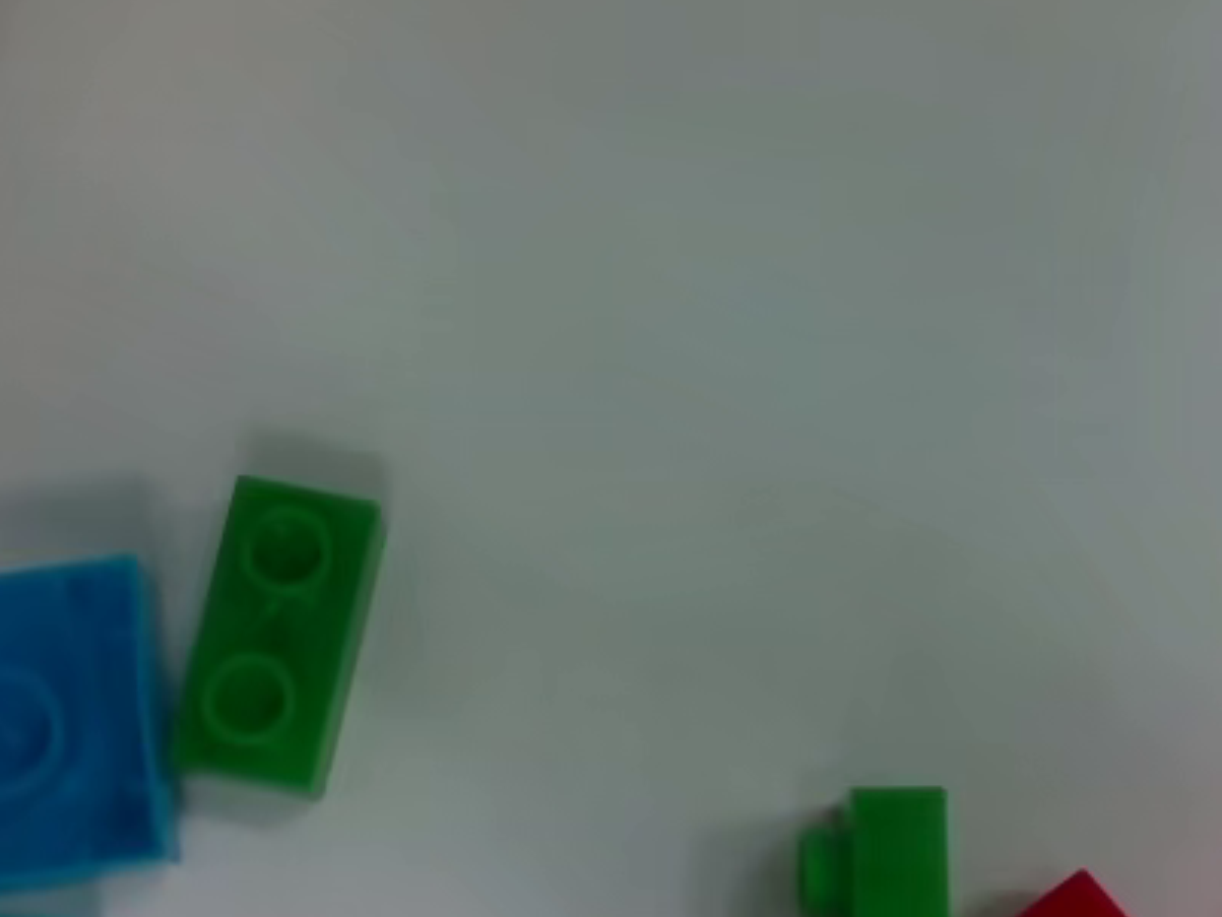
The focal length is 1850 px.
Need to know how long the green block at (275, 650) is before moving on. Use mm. about 31 millimeters
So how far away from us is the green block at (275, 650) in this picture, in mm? about 191 millimeters
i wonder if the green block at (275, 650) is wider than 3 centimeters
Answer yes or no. no
